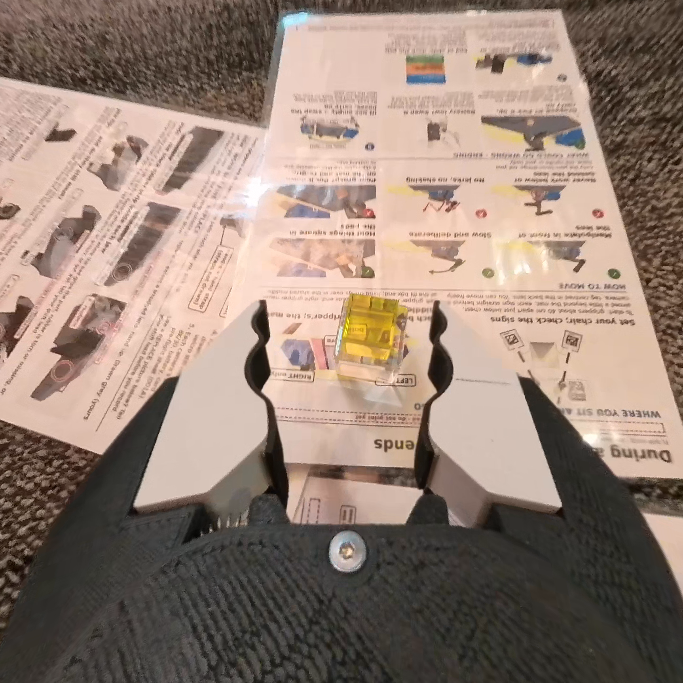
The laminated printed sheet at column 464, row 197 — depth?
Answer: The camera is 24.7 cm from the laminated printed sheet at column 464, row 197.
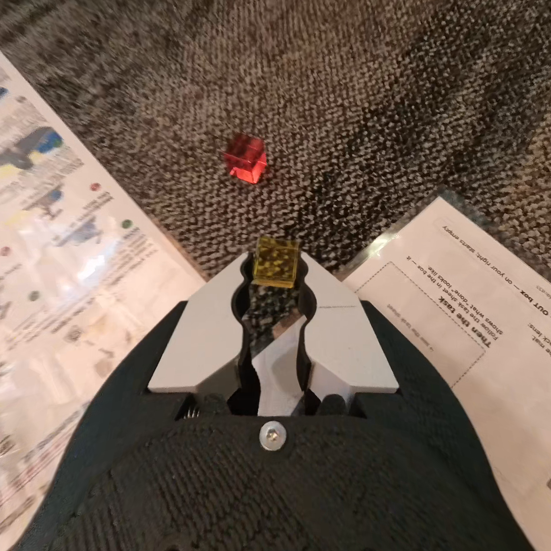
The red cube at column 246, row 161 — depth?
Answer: The camera is 18.1 cm from the red cube at column 246, row 161.
